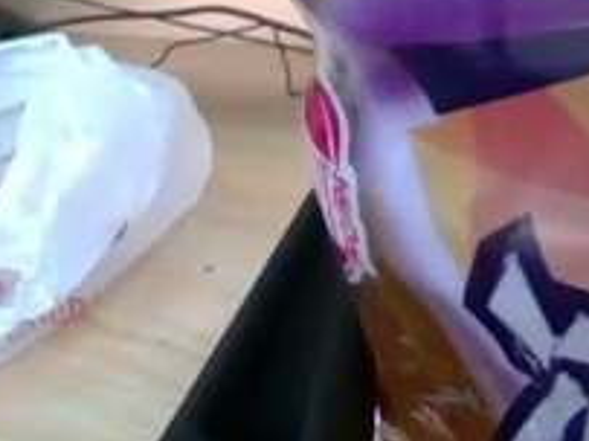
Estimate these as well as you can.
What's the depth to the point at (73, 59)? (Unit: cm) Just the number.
61.9
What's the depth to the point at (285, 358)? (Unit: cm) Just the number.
9.6
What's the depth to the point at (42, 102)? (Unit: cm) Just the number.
58.4
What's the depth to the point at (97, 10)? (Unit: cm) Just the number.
95.6
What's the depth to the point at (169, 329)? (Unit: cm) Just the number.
46.5
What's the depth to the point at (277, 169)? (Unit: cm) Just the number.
59.4
